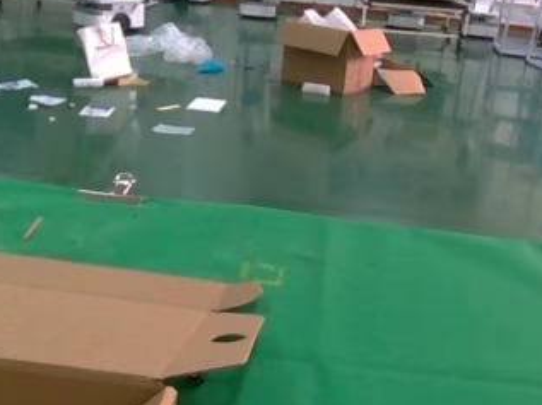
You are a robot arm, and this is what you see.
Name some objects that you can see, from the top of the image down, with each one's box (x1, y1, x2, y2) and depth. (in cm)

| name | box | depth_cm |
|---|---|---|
| open cardboard box | [279, 14, 390, 94] | 393.2 |
| clear plastic bag | [127, 22, 214, 65] | 455.8 |

